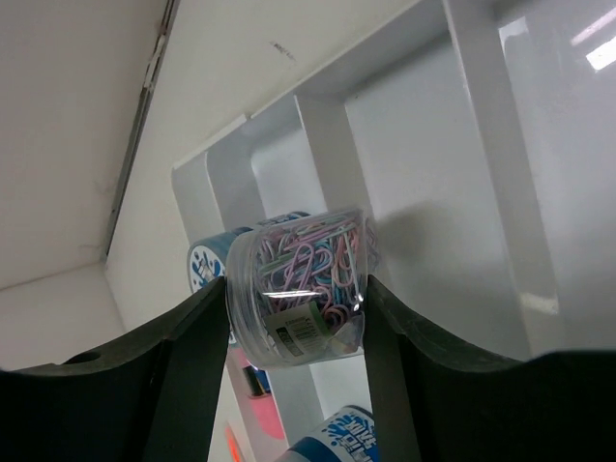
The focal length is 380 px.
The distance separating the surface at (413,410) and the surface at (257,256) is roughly 0.083 m.
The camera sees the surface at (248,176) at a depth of 0.271 m.
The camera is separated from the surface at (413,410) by 0.073 m.
